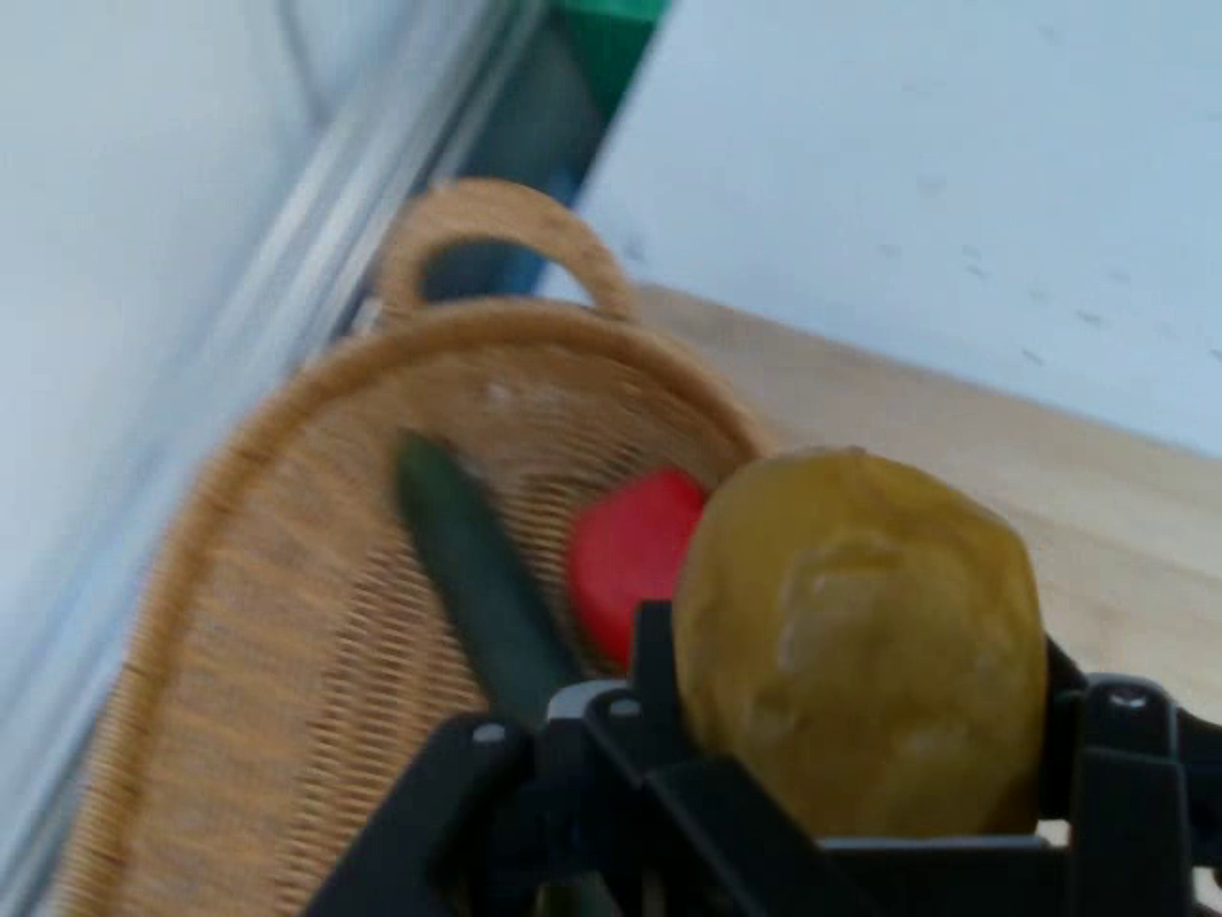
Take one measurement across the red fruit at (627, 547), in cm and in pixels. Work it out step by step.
True size ≈ 7.0 cm
Opposite edges: (590, 647), (656, 470)
Apparent size = √((656 - 590)² + (647 - 470)²) = 189 px
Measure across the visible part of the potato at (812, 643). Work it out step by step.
True size ≈ 4.6 cm
Opposite edges: (674, 643), (1045, 643)
Apparent size = 1045 - 674 = 371 px
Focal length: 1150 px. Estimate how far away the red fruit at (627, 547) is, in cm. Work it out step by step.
Distance = focal length × true size / apparent size = 1150 × 7.0 / 189 = 42.6 cm
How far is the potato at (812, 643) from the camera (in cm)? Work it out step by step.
Distance = focal length × true size / apparent size = 1150 × 4.6 / 371 = 14.3 cm
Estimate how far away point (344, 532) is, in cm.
51.0
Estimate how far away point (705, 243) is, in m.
0.54
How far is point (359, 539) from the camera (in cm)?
51.1
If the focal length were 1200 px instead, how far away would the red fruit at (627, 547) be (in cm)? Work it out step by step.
Distance = focal length × true size / apparent size = 1200 × 7.0 / 189 = 44.4 cm
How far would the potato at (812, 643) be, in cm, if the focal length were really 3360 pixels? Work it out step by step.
Distance = focal length × true size / apparent size = 3360 × 4.6 / 371 = 41.7 cm
